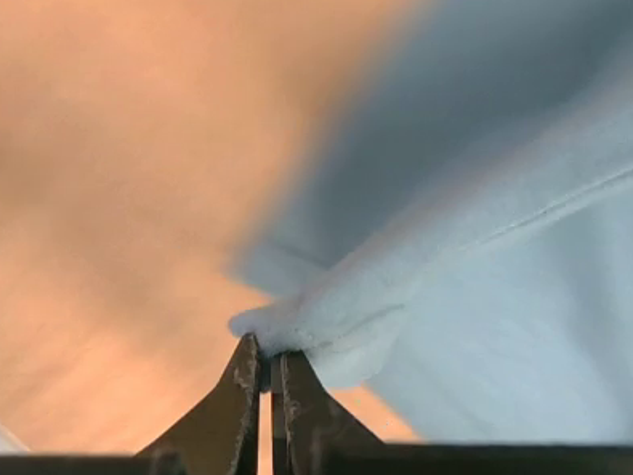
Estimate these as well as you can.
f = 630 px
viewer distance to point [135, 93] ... 246 mm
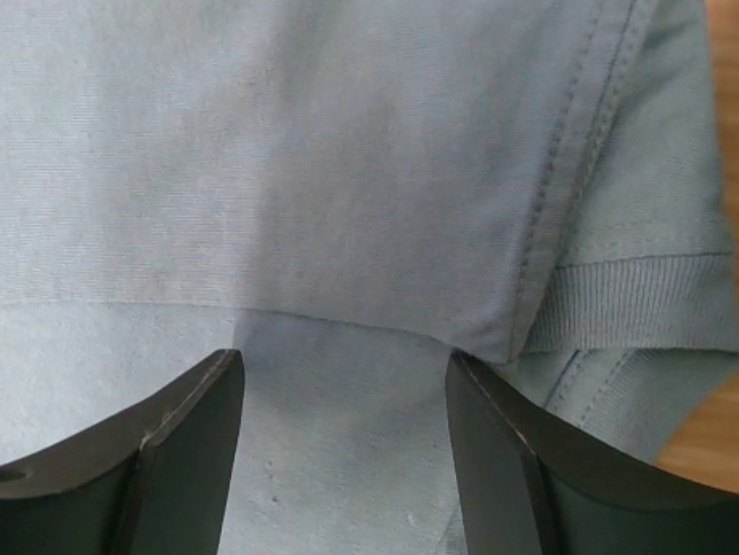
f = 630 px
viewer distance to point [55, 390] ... 168 mm
